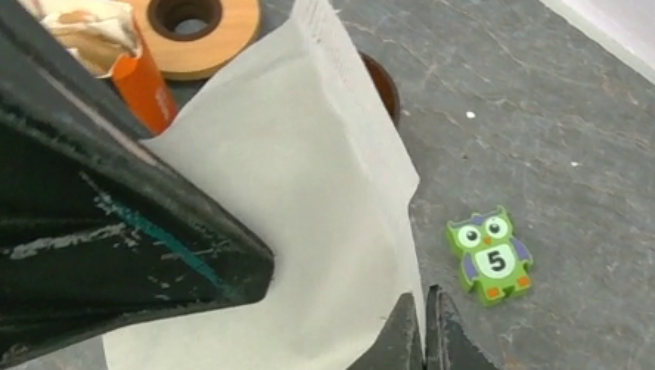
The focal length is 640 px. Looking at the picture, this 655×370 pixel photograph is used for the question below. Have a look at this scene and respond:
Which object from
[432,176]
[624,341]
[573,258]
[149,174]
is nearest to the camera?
[149,174]

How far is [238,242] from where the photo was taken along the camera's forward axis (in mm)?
124

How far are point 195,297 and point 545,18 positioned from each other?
0.547m

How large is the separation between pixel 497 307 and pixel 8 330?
0.399 meters

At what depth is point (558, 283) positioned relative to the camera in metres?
0.470

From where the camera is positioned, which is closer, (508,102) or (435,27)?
(508,102)

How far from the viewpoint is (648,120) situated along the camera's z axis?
1.760ft

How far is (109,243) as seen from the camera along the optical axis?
113mm

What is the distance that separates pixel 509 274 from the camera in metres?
0.456

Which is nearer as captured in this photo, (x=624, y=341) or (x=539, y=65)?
(x=624, y=341)

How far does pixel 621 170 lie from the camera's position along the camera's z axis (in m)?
0.514

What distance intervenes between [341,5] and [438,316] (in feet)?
1.690

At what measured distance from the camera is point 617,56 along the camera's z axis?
0.581m

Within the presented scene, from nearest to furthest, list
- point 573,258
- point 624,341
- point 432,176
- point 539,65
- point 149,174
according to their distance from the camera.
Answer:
point 149,174
point 624,341
point 573,258
point 432,176
point 539,65

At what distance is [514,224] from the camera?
49.4 cm

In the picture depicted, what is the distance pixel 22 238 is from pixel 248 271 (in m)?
0.040

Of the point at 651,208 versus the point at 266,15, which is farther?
the point at 266,15

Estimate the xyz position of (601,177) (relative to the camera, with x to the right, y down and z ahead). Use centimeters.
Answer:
(23.1, -0.7, 51.1)

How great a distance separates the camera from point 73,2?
0.437 meters

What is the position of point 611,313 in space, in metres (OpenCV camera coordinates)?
(0.218, 0.098, 0.457)

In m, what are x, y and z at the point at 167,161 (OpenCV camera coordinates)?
(-0.028, -0.004, 0.121)

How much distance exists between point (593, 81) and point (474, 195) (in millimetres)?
167

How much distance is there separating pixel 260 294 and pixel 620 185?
45.4 centimetres
